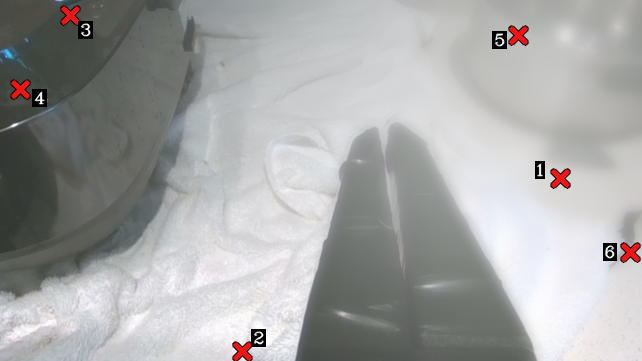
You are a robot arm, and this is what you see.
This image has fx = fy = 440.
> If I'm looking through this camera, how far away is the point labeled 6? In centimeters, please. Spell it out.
Thirty-six centimetres.
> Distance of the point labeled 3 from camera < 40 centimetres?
Yep.
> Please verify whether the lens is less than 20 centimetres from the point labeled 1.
Nope.
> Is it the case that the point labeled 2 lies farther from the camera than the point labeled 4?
Yep.
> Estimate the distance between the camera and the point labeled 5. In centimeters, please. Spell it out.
Forty centimetres.
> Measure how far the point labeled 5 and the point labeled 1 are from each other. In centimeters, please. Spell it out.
Fifteen centimetres.
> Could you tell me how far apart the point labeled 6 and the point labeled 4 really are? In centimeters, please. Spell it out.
Forty-five centimetres.
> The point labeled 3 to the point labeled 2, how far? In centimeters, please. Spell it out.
Twenty-three centimetres.
